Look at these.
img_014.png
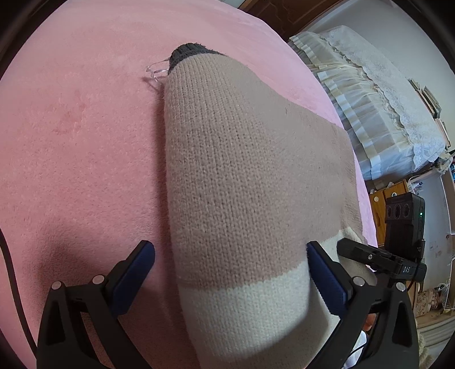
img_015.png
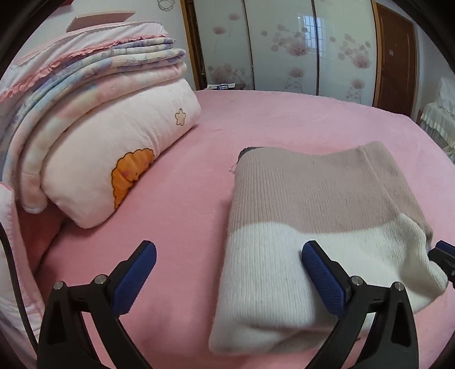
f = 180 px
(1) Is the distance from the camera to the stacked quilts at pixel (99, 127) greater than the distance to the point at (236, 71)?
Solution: no
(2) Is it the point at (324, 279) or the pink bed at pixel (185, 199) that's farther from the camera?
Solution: the pink bed at pixel (185, 199)
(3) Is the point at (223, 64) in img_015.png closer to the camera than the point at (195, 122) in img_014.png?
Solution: no
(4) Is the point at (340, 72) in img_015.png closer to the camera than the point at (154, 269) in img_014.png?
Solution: no
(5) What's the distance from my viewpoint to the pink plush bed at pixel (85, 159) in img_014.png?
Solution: roughly 0.077 m
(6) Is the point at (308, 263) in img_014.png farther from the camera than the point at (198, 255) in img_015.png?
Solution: no
